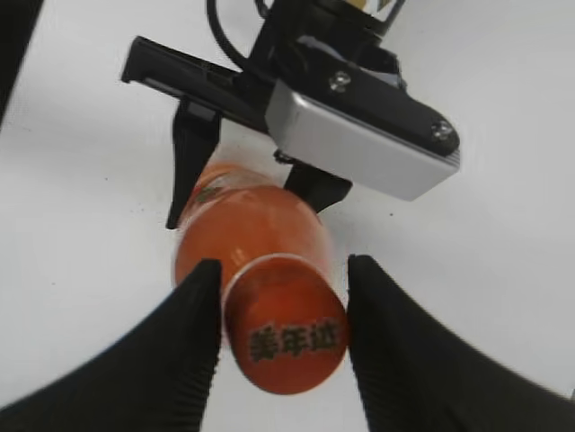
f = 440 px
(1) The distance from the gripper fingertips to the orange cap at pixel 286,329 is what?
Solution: Approx. 1.8 cm
